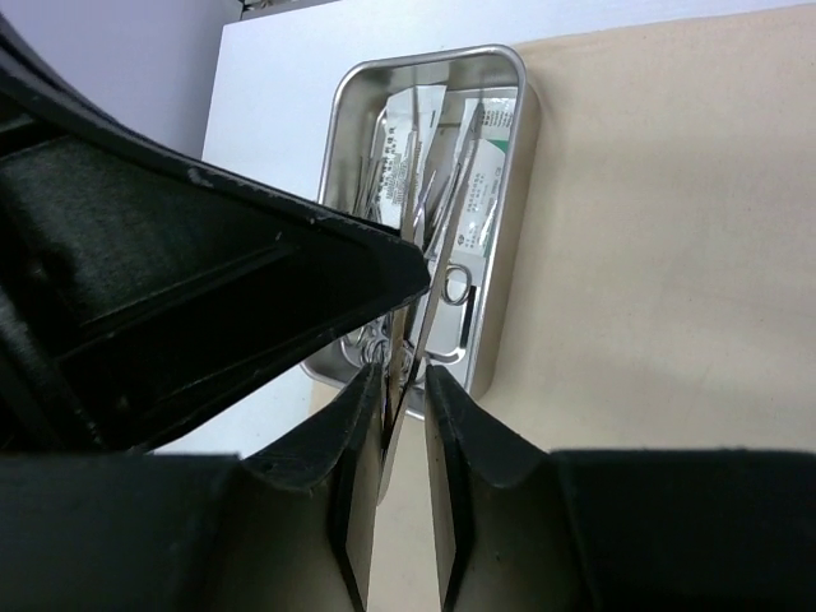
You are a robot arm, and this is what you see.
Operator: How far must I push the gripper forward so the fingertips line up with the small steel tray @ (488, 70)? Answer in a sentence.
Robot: In the gripper's forward direction, the gap from the tips to the small steel tray @ (488, 70) measures 24.7 centimetres.
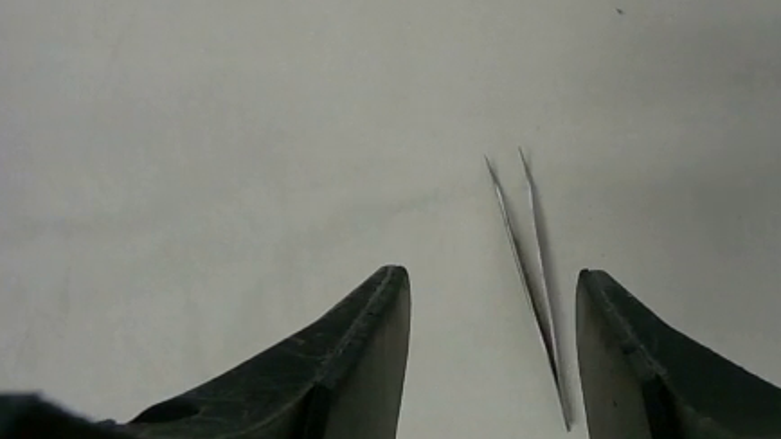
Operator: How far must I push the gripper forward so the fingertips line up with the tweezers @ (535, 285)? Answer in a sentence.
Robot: In the gripper's forward direction, the gap from the tips to the tweezers @ (535, 285) measures 6.8 centimetres.
